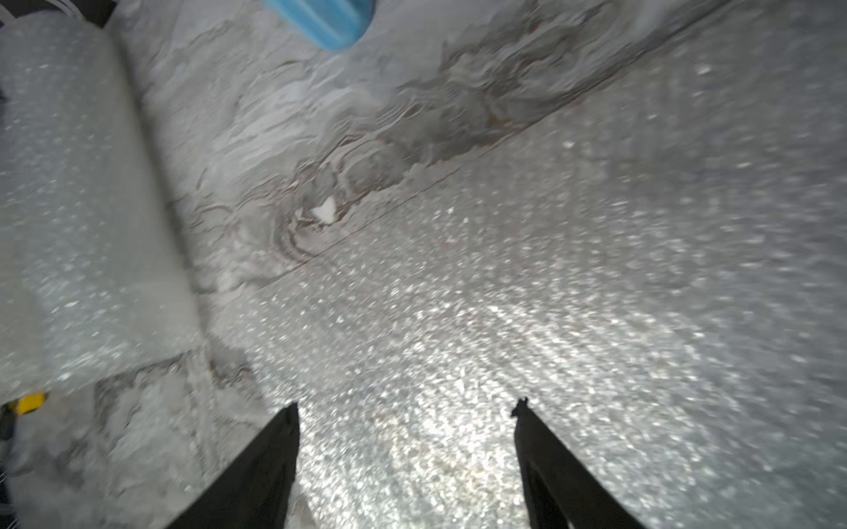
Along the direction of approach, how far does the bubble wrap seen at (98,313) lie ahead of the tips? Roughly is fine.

12 centimetres

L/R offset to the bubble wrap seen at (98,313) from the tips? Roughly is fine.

left: 24 centimetres

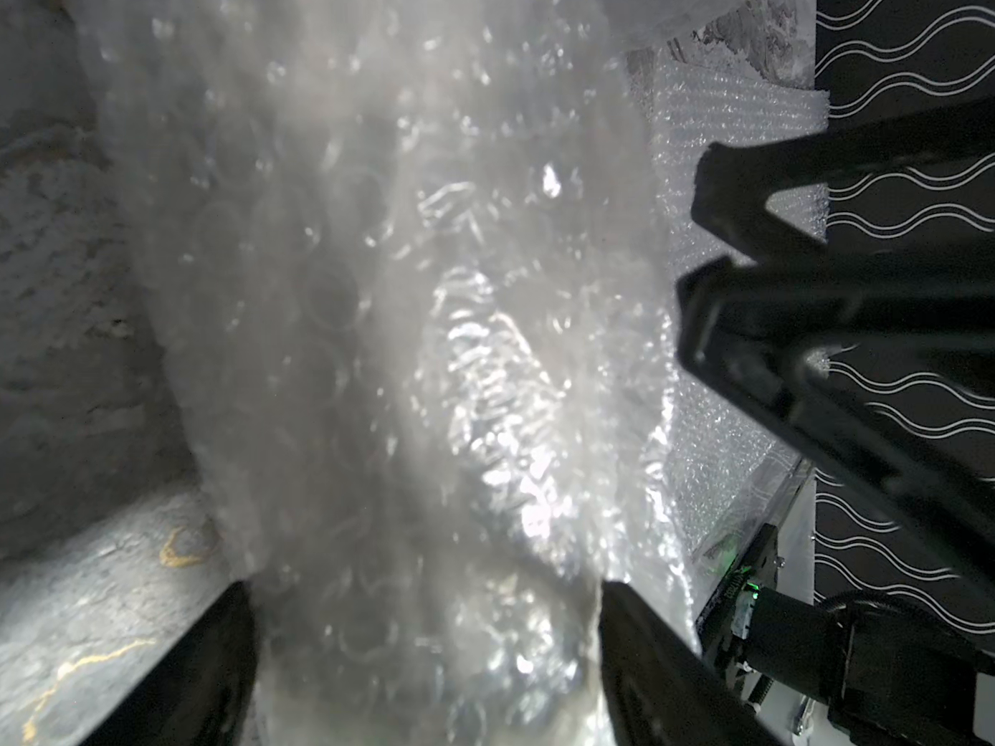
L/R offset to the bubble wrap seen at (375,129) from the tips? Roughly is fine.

left: 1 centimetre

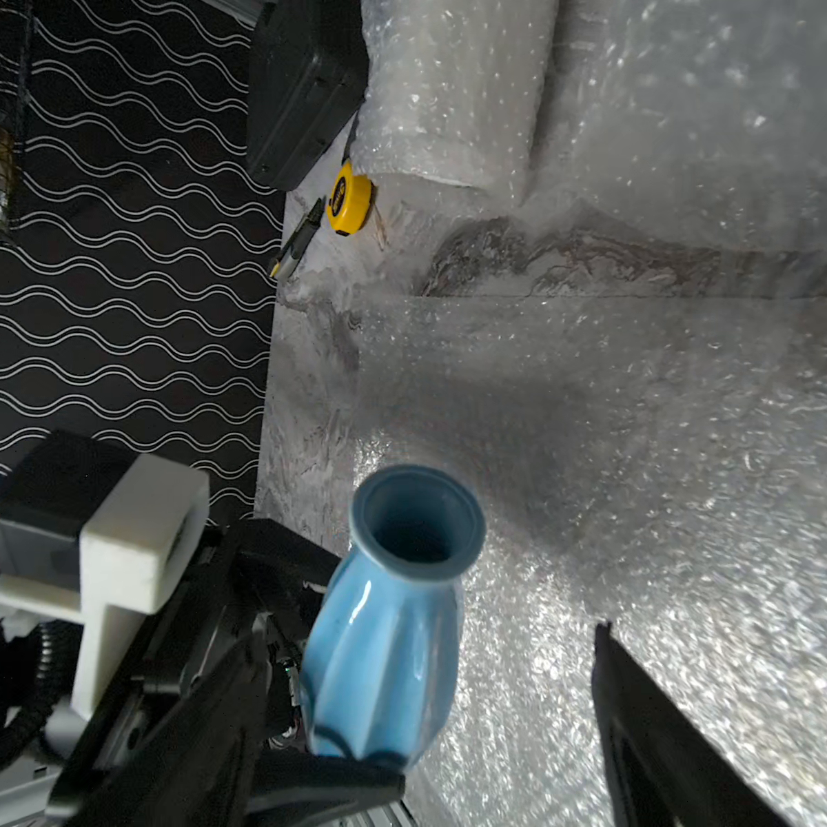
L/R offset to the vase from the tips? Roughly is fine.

left: 2 centimetres

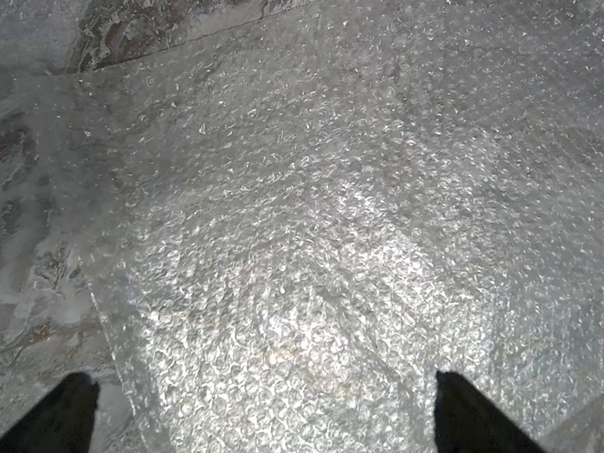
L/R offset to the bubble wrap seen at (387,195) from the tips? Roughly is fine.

right: 8 centimetres

